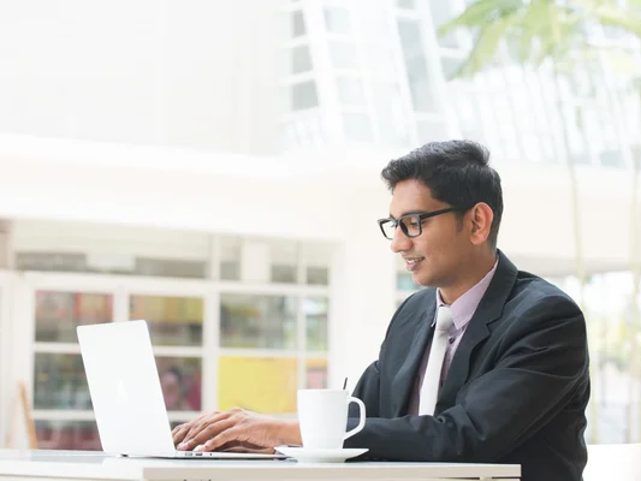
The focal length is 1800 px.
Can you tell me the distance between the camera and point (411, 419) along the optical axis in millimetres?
3524

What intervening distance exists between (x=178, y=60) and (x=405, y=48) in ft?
9.58

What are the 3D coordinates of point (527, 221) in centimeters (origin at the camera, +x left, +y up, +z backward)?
(-232, 21, -2025)

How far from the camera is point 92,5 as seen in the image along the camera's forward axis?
17037 millimetres

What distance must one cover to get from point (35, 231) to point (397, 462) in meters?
14.7

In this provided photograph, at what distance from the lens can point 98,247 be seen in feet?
59.4

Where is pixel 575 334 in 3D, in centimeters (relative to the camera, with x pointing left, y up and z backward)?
(-54, -20, -379)

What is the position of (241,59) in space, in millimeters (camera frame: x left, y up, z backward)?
(788, 1797, -17895)

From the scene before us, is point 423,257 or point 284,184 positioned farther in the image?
point 284,184

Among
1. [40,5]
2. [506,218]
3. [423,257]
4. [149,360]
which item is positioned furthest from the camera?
[506,218]

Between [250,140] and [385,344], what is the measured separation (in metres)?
13.2

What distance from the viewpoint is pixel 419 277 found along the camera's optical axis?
13.1 ft

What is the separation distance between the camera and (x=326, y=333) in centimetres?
1949

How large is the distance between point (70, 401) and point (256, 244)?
9.15 ft

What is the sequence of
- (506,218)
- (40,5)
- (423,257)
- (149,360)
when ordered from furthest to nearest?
(506,218), (40,5), (423,257), (149,360)

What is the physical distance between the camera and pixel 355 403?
432cm

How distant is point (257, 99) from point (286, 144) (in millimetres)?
551

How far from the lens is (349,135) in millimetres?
17720

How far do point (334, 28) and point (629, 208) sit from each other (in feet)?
15.5

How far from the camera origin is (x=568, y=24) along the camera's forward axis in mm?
18000

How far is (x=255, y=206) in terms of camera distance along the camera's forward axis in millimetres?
18112

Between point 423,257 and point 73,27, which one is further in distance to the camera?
point 73,27

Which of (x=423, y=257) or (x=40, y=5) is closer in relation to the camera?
(x=423, y=257)
